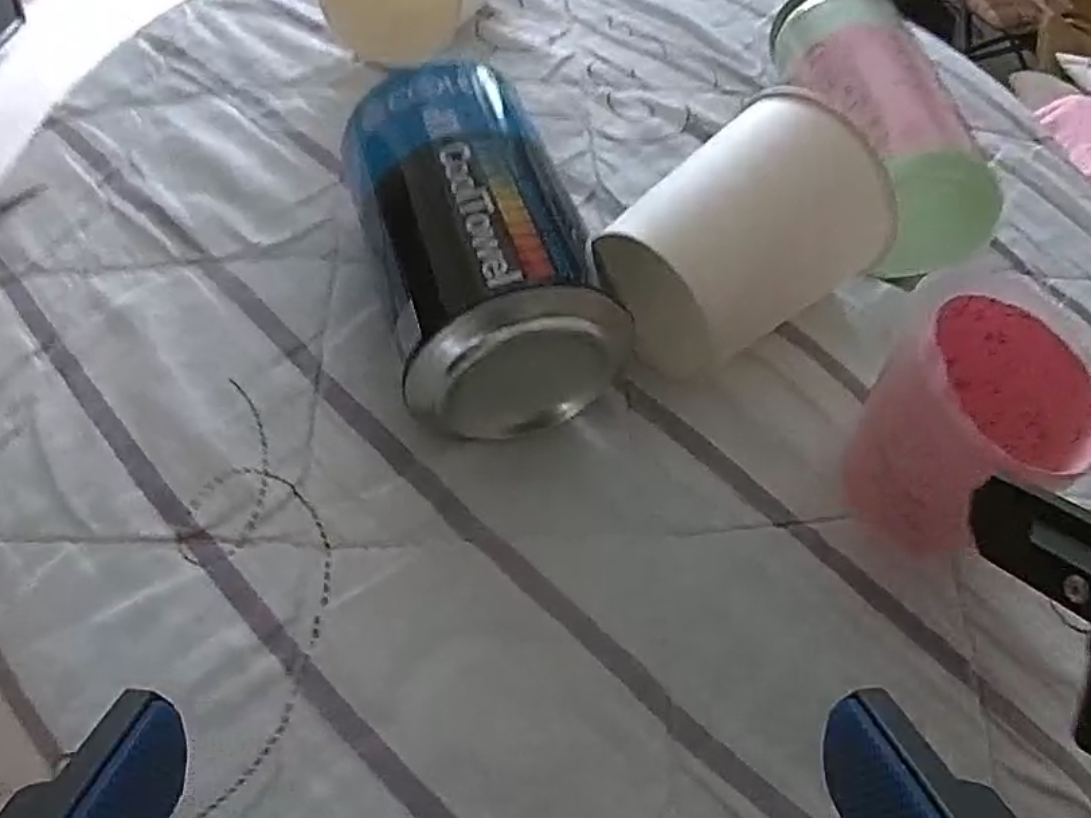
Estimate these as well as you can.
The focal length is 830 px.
Set the gripper width for the dark CoolTowel tin can at <513, 341>: how wide is it?
A) 4.3 inches
B) 2.2 inches
B)
How far is the white paper cup at <782, 208> from where the picture was taken?
A) 9.0 inches
B) 5.2 inches
C) 15.5 inches
A)
What's the depth of the pink cup at <984, 390> in this frame?
A) 14.7 inches
B) 8.7 inches
C) 3.1 inches
D) 5.2 inches
B)
